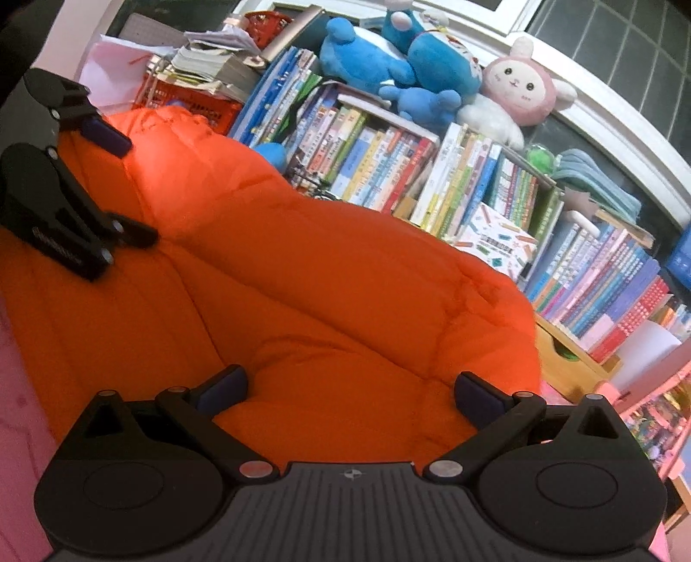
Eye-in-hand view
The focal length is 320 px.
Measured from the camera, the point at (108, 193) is 0.168m away.
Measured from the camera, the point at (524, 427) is 0.071m away.
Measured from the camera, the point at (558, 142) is 0.542m away.
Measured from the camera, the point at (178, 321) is 0.151m away.
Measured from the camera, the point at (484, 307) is 0.184m away.
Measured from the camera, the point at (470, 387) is 0.119m away.
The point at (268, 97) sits 0.508m from the camera.
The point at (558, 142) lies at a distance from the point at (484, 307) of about 0.623m.
